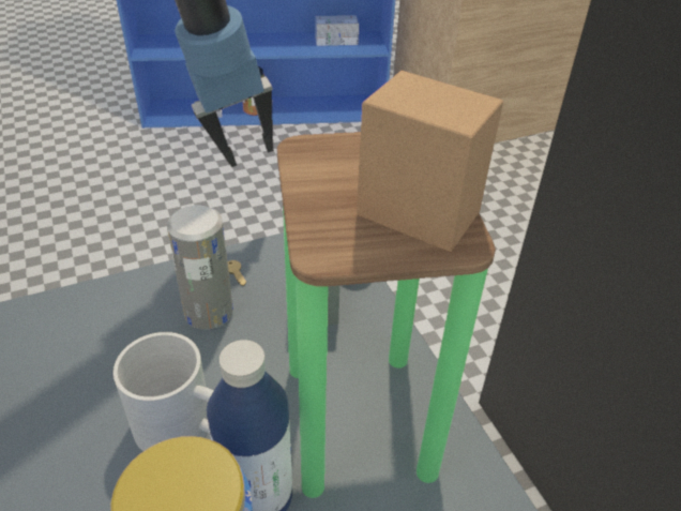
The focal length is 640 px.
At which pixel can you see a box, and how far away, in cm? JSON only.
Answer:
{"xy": [425, 158], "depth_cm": 36.3}

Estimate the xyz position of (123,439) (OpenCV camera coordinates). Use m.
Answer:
(-0.198, 0.169, 0.598)

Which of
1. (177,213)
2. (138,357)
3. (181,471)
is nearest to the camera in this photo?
(181,471)

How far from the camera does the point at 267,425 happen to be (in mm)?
455

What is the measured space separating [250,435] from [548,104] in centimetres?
190.8

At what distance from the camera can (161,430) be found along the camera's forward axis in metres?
0.556

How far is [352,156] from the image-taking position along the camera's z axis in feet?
1.541

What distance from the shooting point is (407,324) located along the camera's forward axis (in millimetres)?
620

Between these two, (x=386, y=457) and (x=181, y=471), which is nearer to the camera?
(x=181, y=471)

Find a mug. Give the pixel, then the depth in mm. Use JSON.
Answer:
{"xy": [159, 376], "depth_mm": 613}

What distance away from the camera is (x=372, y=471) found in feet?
1.902

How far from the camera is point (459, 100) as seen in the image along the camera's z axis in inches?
14.47

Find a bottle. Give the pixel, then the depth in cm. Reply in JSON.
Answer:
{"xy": [254, 427], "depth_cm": 45.1}

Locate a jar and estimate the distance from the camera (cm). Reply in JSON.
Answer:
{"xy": [183, 504], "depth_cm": 39.9}

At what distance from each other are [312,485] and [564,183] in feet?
1.943

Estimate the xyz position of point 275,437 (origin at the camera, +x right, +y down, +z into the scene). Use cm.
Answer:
(-4.6, 13.0, 46.6)

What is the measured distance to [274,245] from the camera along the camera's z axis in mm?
800

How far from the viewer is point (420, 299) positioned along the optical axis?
62.21 inches

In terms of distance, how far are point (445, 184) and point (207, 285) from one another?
351 millimetres

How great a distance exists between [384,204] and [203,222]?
0.272 meters

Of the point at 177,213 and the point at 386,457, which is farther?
the point at 177,213
